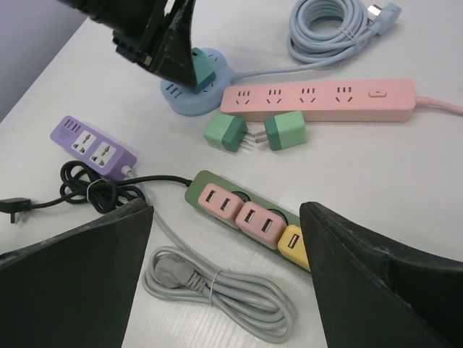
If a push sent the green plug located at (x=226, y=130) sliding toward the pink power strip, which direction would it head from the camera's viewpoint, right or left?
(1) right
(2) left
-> (1) right
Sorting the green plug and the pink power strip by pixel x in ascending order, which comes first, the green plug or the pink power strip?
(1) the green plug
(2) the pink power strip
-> (1) the green plug
